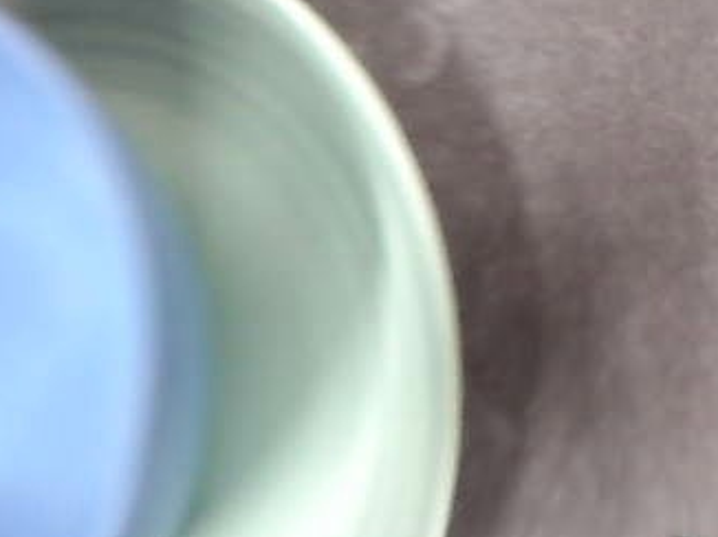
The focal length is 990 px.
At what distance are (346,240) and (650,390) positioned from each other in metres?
0.063

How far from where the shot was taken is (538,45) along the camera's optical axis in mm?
195

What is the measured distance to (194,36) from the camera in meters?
0.217

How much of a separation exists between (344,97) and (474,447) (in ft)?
0.226

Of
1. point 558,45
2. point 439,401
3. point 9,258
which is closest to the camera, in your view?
point 439,401

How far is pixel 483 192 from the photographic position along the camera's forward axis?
0.632 ft

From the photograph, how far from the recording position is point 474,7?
20.1 cm

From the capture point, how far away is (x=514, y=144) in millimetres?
193

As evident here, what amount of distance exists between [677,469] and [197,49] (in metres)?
0.130

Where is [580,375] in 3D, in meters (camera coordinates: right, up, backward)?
(0.041, -0.020, -0.179)

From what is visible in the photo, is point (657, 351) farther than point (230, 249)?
No

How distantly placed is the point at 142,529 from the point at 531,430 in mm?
72

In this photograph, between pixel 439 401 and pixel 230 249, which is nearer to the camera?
pixel 439 401

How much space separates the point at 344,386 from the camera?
0.188m

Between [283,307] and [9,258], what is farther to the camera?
[9,258]

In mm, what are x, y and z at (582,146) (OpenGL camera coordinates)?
(42, 23, -188)

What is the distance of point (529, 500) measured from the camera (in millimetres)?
178

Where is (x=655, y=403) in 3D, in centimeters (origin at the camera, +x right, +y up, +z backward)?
(5.3, -2.4, -17.4)

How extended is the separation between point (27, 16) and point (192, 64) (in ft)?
0.152

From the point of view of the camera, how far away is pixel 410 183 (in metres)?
0.172

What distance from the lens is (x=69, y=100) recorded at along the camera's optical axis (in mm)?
186

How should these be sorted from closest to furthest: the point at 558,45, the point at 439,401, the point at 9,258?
the point at 439,401, the point at 558,45, the point at 9,258

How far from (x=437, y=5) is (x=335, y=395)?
81 mm
